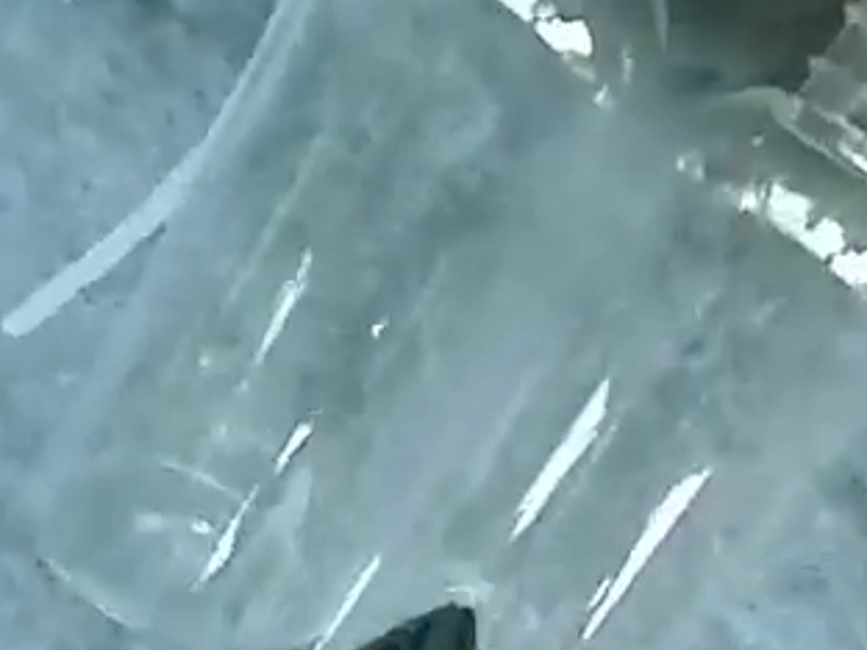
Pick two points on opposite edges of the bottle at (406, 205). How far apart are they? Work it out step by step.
Actual size ≈ 3.6 cm
Edges: (260, 117), (503, 263)
Apparent size = sqrt((503 - 260)^2 + (263 - 117)^2) = 283 px
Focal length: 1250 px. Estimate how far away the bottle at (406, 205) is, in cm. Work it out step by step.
Distance = focal length * actual size / apparent size = 1250 * 3.6 / 283 = 15.9 cm
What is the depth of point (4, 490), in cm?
17.9
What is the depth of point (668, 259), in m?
0.165
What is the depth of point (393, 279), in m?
0.168
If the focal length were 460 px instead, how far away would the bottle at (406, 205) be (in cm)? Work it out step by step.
Distance = focal length * actual size / apparent size = 460 * 3.6 / 283 = 5.9 cm
